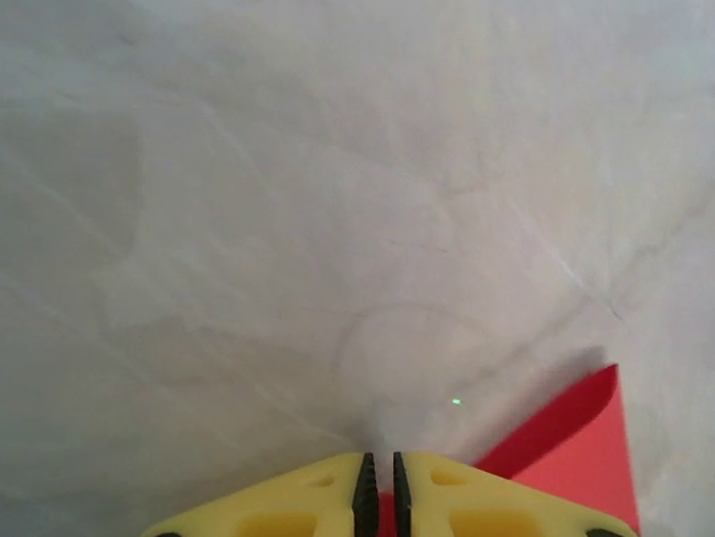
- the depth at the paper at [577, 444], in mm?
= 112
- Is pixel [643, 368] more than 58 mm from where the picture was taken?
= yes
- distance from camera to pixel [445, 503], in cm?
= 6.9
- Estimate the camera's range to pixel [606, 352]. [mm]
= 130
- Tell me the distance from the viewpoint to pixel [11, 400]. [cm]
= 6.4
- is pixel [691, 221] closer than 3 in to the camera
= no
